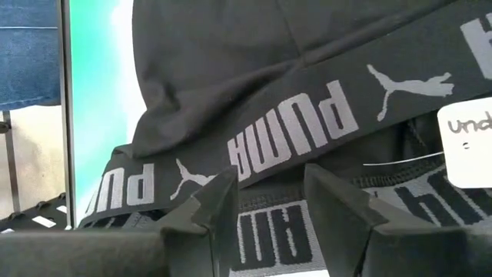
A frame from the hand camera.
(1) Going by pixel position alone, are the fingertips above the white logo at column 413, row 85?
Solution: no
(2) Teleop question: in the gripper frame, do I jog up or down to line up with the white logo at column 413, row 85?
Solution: up
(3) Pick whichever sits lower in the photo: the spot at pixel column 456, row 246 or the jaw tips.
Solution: the spot at pixel column 456, row 246
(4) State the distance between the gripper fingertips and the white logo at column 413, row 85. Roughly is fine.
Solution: 81 mm
